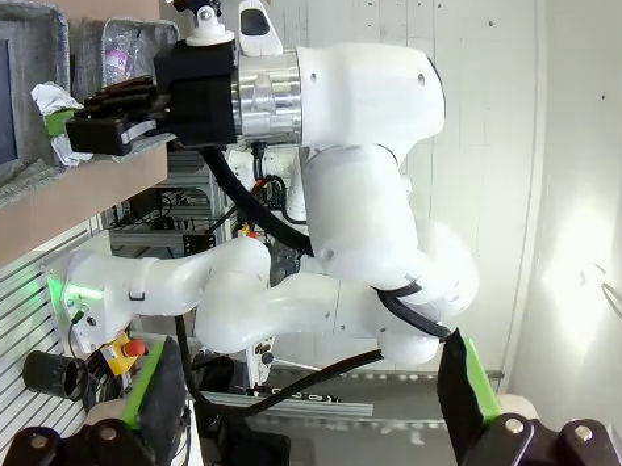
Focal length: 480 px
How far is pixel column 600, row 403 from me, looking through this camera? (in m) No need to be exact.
About 2.20 meters
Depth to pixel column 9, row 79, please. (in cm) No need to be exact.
About 50 centimeters
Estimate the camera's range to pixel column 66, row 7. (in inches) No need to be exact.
About 24 inches
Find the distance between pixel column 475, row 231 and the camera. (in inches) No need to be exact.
About 141 inches
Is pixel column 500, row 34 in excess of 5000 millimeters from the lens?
No
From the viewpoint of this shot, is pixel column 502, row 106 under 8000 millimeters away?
Yes
